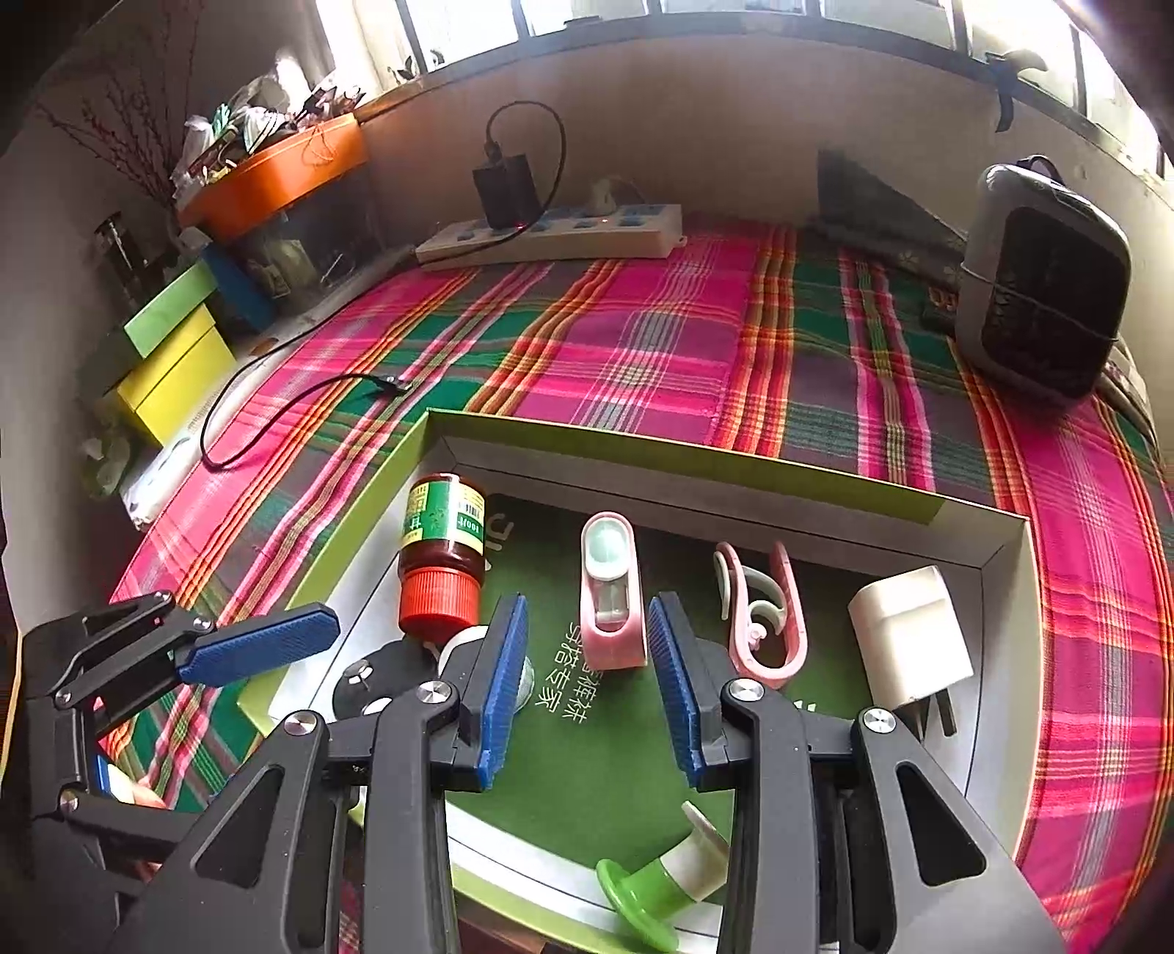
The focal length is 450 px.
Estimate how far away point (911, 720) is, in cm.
9.4
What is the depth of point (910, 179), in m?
0.237
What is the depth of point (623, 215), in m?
0.332
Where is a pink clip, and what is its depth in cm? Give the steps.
Location: (609, 601)
Edges: (580, 593), (639, 587)
Size in pixels = sqrt((639 - 580)**2 + (593 - 587)**2) = 59 px
Real size ~ 1.8 cm
Depth = focal length * real size / size in pixels = 450 * 1.8 / 59 = 13.7 cm
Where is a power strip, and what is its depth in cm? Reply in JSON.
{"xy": [633, 230], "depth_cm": 30.9}
